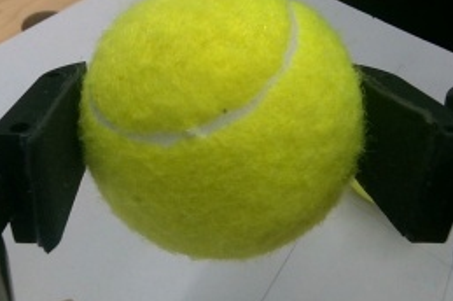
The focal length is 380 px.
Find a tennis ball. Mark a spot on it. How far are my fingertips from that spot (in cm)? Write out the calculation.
Where the fingertips would meet: at (207, 106), depth: about 10.8 cm
Tennis ball: at (223, 109), depth: about 7.3 cm
Ahead = object depth - fingertip depth = 7.3 - 10.8 = -3.5 cm
Right of the fingertips: about 0.2 cm
Down from the fingertips: about 0.2 cm
Total distance = sqrt(ahead^2 + right^2 + down^2) = sqrt((-3.5)^2 + 0.2^2 + 0.2^2) = 3.5 cm
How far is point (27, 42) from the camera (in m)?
0.350
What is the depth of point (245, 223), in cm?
7.9
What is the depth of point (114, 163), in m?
0.084
